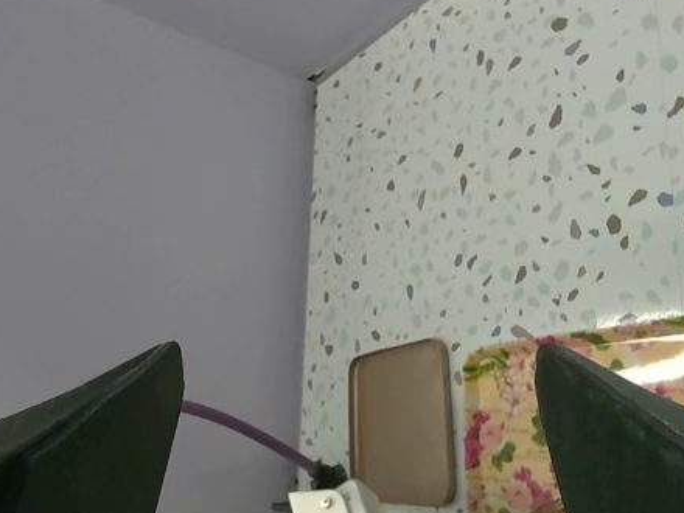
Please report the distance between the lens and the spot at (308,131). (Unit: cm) 109.7 centimetres
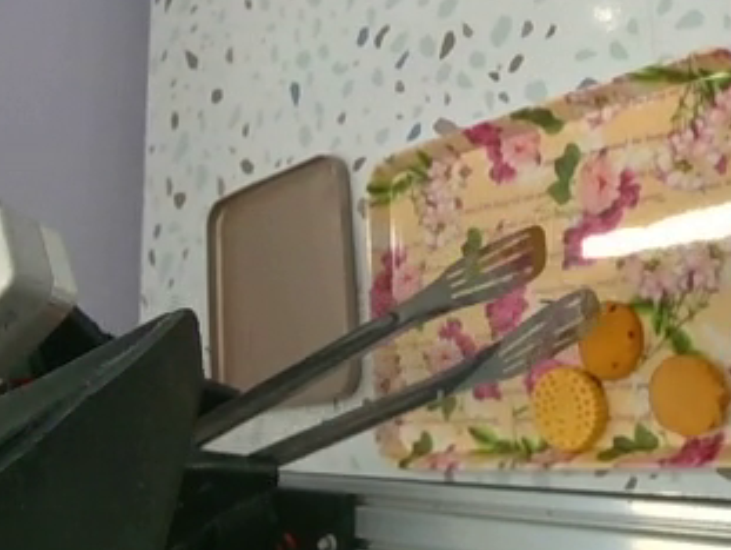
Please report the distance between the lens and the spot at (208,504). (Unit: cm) 39.7 centimetres
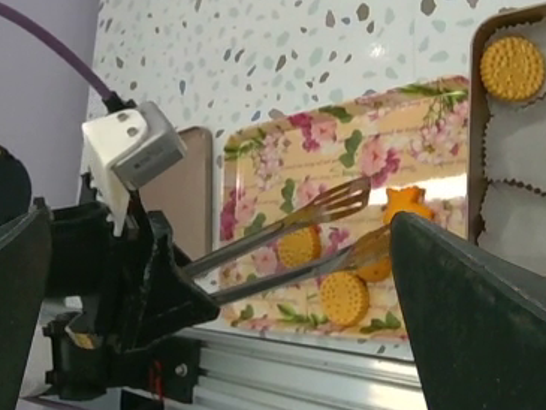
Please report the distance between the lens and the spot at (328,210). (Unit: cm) 55.2 centimetres
